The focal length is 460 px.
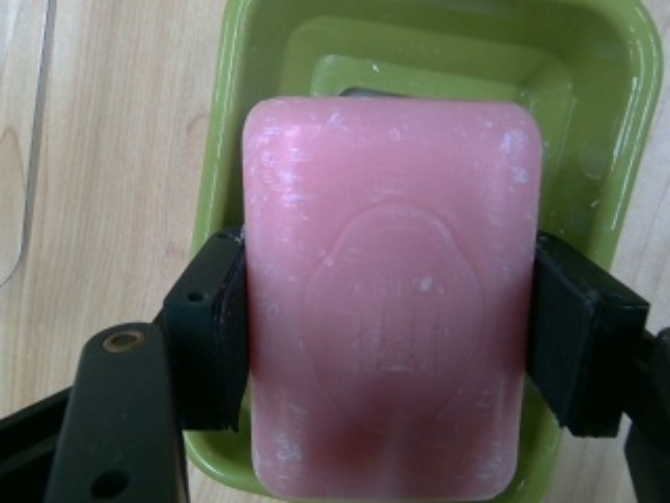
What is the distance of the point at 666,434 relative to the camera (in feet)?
0.20

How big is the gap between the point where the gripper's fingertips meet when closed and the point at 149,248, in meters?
0.08

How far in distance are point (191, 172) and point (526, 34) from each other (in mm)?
101

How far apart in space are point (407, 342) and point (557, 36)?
7.8 cm

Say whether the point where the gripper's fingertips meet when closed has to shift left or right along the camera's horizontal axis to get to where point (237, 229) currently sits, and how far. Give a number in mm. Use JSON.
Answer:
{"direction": "left", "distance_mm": 32}

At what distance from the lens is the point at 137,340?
0.07 metres

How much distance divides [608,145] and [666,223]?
0.171 ft

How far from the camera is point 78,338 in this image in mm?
156

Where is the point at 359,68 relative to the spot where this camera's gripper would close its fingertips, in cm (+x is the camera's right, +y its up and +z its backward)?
(-0.3, 5.6, -0.7)

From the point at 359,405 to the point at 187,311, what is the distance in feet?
0.10

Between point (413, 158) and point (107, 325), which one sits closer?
point (413, 158)

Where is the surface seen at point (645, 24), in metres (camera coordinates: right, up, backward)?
(0.063, 0.046, -0.091)

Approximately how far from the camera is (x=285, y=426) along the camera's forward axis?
0.251ft

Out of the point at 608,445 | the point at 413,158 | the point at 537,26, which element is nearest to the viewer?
the point at 413,158

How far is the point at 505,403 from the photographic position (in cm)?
7.7

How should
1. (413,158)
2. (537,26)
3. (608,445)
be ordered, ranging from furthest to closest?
(608,445)
(537,26)
(413,158)

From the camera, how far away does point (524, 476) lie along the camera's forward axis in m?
0.11

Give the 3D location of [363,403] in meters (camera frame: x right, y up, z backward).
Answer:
(0.005, -0.025, -0.075)

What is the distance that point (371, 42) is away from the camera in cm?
11.4

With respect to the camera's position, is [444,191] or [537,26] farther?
[537,26]

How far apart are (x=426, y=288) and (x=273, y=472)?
42mm

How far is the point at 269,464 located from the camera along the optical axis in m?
0.08

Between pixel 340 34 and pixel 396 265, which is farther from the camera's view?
pixel 340 34

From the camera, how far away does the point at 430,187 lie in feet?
0.23

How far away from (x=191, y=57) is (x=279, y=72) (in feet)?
0.14

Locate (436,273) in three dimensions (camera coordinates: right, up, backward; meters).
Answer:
(0.016, -0.003, -0.071)

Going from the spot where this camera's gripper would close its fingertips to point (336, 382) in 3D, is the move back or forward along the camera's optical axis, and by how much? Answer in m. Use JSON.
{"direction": "back", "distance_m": 0.039}
